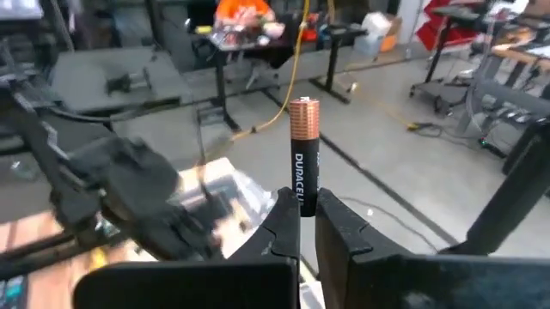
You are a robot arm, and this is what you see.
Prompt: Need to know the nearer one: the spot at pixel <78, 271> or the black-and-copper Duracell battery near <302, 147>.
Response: the black-and-copper Duracell battery near <302, 147>

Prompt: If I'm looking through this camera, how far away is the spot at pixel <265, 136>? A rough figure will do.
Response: 2.7 m

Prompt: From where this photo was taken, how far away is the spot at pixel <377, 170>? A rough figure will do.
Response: 2.4 m

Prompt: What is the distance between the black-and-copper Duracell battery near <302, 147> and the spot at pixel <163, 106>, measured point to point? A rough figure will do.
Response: 1.0 m

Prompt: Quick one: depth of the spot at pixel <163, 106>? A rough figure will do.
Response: 1.0 m

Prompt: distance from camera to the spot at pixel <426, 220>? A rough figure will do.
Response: 2.0 m

